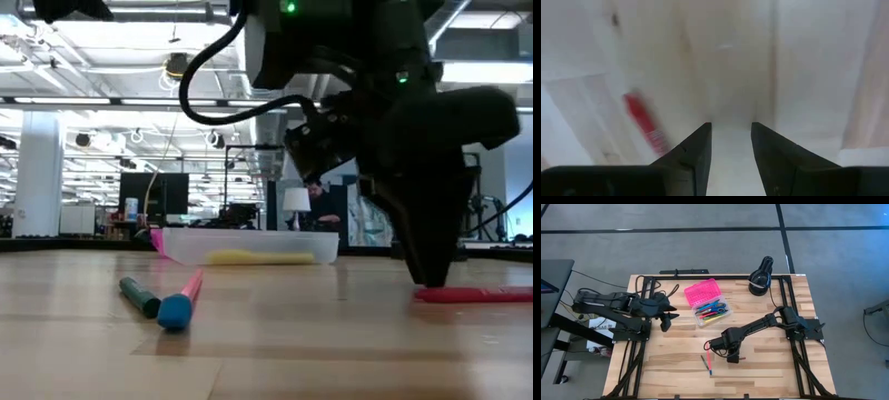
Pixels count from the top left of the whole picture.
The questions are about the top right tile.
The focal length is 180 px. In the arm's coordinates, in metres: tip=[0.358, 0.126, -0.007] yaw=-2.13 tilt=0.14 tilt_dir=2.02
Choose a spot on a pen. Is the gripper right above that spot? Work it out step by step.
Pen: at (645, 127)
Where the gripper would land: (731, 125)
Gap right in the image ≈ -0.056 m
Gap up in the image ≈ -0.003 m
Image right, in the arm's axes = (cos(yaw), sin(yaw)) = (cos(-2.13), sin(-2.13)) = (-0.531, -0.848)
Image up, in the arm's axes = (-sin(yaw), cos(yaw)) = (0.848, -0.531)
Move = gap right × image right + gap up × image up = -0.056 × (-0.531, -0.848) + (-0.003) × (0.848, -0.531) = (0.027, 0.049) m
Target = tip + move = (0.358, 0.126) + (0.027, 0.049) = (0.385, 0.175) m
Length of the move = √(0.027² + 0.049²) = 0.056 m
Lined up (within 0.02 m)? 0.056 ≥ 0.02, so no
